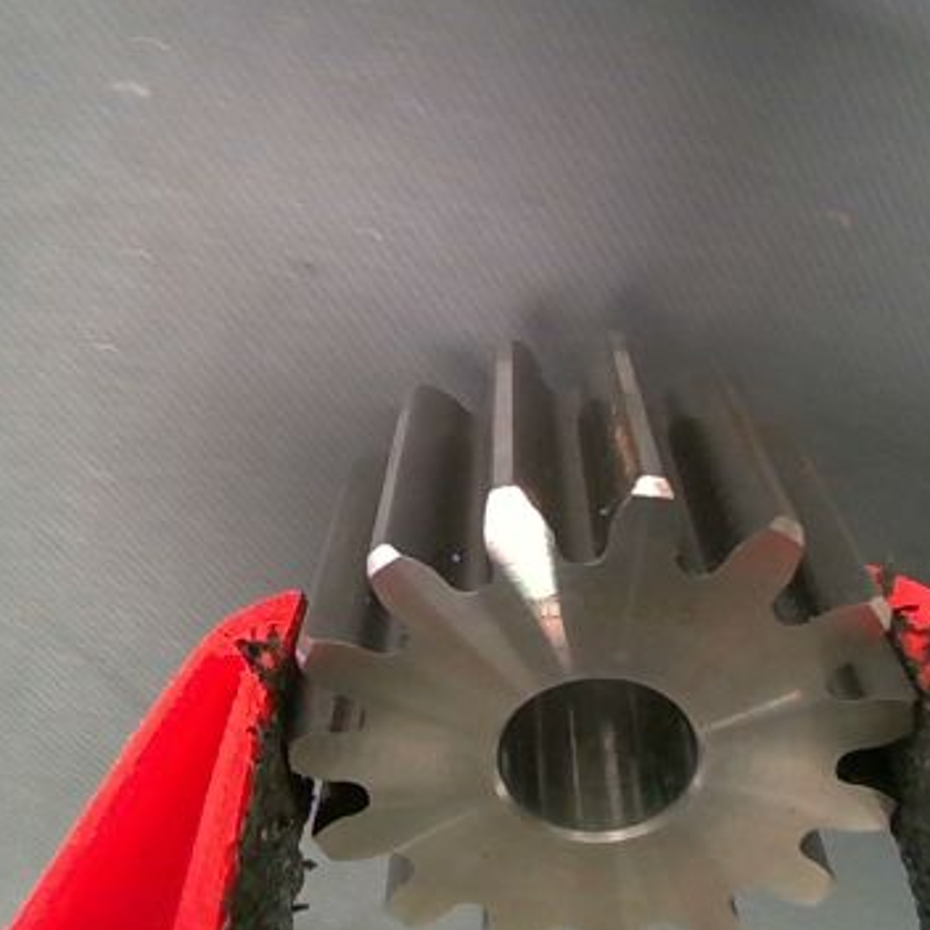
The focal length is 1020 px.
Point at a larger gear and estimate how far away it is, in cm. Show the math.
Pixel: (587, 727)
Endpoints: (319, 581), (877, 746)
Size in pixels = sqrt((877 - 319)^2 + (746 - 581)^2) = 582 px
True size: about 4.5 cm
Distance from the camera = focal length * true size / size in pixels = 1020 * 4.5 / 582 = 7.9 cm
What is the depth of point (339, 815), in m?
0.081
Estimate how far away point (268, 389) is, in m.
0.115
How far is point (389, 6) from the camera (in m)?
0.099
